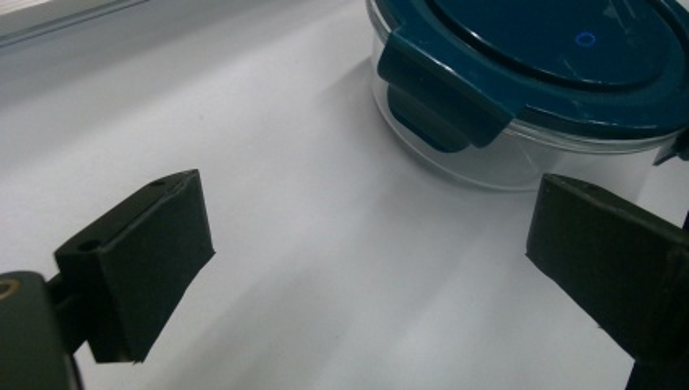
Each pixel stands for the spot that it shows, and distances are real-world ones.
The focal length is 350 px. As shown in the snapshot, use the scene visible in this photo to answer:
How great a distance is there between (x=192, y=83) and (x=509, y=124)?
0.507 ft

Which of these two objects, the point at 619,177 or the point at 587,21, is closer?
the point at 587,21

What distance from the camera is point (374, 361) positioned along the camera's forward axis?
4.99 inches

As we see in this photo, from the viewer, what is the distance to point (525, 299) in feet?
0.489

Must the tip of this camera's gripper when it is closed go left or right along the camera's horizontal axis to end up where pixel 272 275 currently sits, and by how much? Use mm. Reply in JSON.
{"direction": "left", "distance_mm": 33}

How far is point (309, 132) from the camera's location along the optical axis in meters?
0.179

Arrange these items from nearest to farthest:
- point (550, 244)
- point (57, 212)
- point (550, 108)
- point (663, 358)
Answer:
point (663, 358)
point (550, 244)
point (550, 108)
point (57, 212)

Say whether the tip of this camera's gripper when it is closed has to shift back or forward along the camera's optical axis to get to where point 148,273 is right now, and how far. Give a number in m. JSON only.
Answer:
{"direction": "back", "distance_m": 0.038}

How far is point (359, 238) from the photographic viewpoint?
0.152m

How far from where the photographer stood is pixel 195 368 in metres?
0.117

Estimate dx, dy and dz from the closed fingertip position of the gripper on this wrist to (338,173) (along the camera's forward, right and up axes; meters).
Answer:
(0.061, -0.007, 0.006)

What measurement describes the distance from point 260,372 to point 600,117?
14.2cm

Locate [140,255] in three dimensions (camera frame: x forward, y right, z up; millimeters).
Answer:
(67, -39, -12)

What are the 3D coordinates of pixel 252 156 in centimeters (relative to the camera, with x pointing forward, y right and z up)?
(16.6, -4.3, 1.8)

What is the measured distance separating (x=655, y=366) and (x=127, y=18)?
0.263m

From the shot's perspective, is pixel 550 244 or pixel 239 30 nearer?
pixel 550 244

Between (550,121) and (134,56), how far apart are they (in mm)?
201

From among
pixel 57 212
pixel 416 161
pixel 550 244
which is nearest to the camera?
pixel 550 244

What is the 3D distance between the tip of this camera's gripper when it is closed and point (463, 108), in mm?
44

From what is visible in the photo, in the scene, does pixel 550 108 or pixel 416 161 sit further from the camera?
pixel 416 161

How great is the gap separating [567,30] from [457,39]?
0.158 ft

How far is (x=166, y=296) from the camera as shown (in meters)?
0.076

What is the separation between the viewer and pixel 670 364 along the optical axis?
0.061 metres

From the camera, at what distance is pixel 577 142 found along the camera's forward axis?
118 millimetres

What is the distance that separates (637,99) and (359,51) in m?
0.147

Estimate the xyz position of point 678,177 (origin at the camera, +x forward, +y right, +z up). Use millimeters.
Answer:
(209, 199, 10)

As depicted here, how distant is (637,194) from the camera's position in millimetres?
195
